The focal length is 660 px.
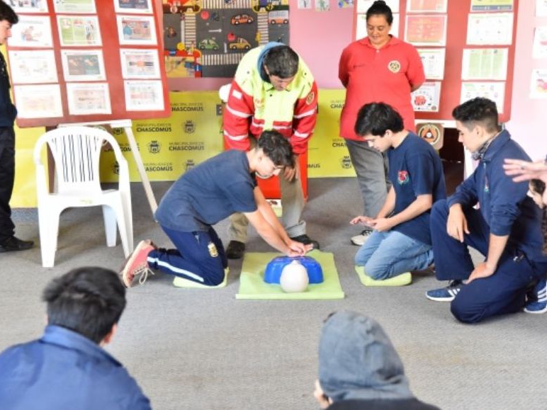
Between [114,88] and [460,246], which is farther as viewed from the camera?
[114,88]

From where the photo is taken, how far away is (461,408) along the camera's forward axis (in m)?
2.29

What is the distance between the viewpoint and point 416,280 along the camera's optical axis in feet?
11.5

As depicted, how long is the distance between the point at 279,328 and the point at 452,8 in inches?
101

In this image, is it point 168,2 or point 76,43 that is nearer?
point 76,43

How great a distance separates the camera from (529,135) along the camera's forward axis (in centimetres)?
495

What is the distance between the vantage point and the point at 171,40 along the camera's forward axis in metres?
5.62

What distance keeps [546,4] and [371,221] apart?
2326 mm

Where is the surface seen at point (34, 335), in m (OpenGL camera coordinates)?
(-1.03, -0.56, -2.83)

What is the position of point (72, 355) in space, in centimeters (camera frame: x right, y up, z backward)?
(-43, -32, -141)

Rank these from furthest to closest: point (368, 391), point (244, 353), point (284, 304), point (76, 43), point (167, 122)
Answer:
point (167, 122)
point (76, 43)
point (284, 304)
point (244, 353)
point (368, 391)

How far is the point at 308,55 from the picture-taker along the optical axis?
5803mm

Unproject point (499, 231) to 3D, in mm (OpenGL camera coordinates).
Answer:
(957, -111, -2794)

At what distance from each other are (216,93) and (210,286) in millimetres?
2506

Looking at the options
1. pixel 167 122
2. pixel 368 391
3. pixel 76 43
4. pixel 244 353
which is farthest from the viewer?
pixel 167 122

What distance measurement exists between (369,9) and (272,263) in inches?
65.7

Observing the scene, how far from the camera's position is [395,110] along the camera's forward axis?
3349mm

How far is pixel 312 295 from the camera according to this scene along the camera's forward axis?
3233mm

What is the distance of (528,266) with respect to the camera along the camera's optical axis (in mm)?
2922

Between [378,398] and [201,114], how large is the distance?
4410 mm

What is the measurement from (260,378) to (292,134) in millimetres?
1779

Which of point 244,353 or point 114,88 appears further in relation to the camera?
point 114,88

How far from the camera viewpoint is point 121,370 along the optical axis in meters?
1.47
